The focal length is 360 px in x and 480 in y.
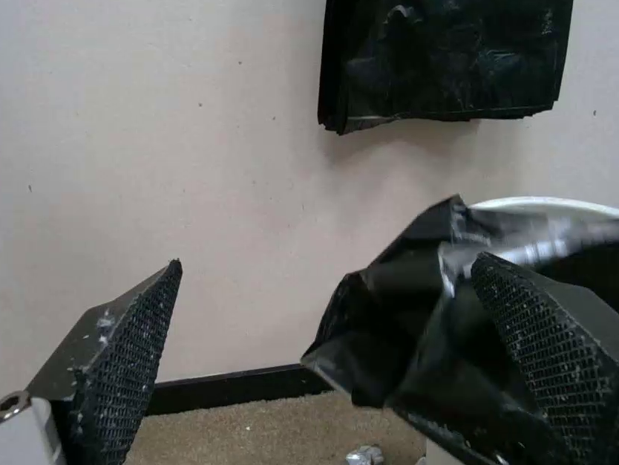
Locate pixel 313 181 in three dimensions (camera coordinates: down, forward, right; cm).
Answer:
(-6.2, 59.0, 0.6)

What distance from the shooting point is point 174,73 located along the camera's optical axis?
0.508 m

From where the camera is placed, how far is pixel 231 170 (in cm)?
56.4

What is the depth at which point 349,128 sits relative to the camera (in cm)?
50.4

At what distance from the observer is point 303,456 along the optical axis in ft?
2.022

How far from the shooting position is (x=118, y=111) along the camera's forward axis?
0.511 metres

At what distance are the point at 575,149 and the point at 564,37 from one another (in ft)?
0.745

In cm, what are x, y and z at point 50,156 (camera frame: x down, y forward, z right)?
(-8.4, 51.6, -38.3)

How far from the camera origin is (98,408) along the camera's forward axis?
80 mm

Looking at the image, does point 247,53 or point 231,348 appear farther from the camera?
point 231,348

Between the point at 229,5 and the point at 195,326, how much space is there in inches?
15.71

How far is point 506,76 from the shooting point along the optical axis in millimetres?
483

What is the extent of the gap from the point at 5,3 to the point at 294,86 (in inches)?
15.14

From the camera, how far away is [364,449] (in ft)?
2.041

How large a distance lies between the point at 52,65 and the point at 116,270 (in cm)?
24.4

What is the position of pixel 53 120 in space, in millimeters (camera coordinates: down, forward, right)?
(-121, 502, -367)

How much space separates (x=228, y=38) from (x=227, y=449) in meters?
0.507

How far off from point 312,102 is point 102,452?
508mm

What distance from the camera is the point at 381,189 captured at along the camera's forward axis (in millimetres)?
611

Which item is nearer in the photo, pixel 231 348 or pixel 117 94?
pixel 117 94
